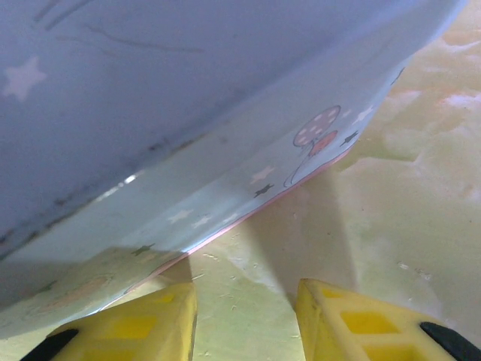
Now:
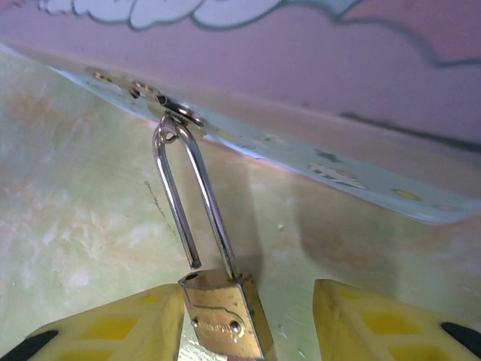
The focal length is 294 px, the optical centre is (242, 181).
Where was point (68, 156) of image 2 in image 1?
out of view
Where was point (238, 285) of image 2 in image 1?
moved
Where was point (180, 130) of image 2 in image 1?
moved
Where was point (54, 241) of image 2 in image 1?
out of view
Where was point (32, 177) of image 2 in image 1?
out of view
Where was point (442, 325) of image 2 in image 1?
on the gripper
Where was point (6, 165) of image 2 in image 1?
out of view
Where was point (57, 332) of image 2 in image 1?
on the gripper
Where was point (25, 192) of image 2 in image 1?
out of view
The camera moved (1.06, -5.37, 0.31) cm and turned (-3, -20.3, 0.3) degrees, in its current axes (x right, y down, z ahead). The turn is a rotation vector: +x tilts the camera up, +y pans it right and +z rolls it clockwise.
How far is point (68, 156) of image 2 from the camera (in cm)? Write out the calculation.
Same point in image 1: out of view, so can't triangulate
Depth by eye ≈ 18.0 cm
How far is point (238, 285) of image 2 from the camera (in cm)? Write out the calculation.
Same point in image 1: it moved, so can't triangulate
Depth by eye ≈ 9.1 cm
